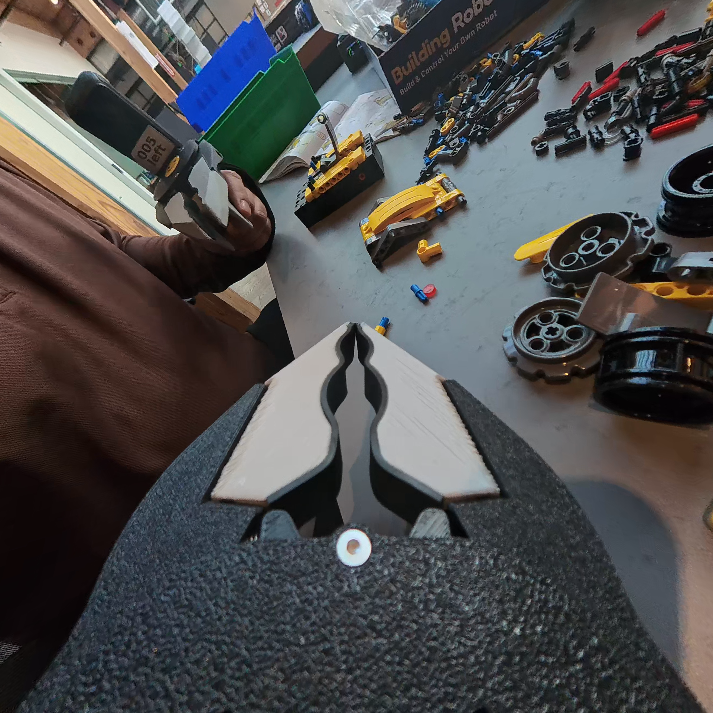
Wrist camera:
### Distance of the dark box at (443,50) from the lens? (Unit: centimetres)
~31.3cm

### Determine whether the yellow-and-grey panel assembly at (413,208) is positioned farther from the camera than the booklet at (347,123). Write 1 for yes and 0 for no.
0

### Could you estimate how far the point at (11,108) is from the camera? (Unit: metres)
~3.243m

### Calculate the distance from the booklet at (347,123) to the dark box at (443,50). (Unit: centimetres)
~16.2cm

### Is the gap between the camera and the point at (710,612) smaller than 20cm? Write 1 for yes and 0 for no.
1

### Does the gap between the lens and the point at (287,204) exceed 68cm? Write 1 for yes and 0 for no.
0

